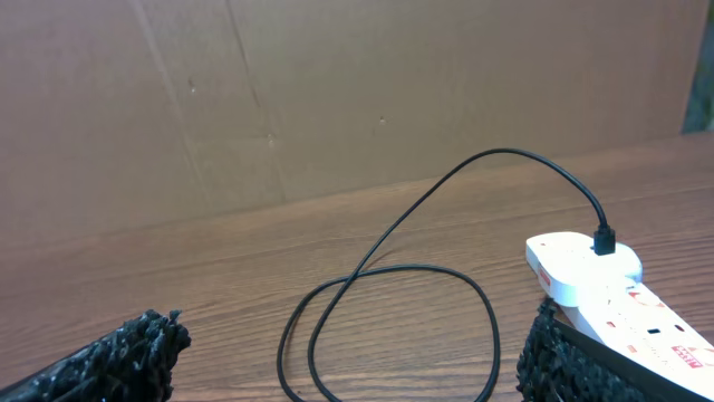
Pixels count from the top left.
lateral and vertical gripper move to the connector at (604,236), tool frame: Right: 8in and down: 3in
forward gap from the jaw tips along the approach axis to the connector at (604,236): 7in
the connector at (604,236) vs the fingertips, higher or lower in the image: Higher
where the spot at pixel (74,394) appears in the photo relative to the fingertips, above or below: Below
